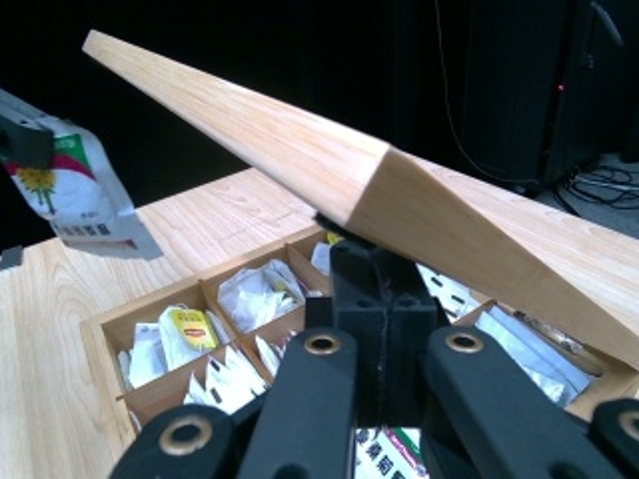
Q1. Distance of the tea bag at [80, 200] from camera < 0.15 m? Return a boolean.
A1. false

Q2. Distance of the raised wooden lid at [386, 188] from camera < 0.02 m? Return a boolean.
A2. false

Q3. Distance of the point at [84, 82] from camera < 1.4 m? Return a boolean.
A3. true

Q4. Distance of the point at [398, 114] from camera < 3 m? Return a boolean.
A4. true

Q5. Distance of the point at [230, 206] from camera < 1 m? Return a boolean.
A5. true

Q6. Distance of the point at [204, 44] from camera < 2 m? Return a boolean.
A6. true

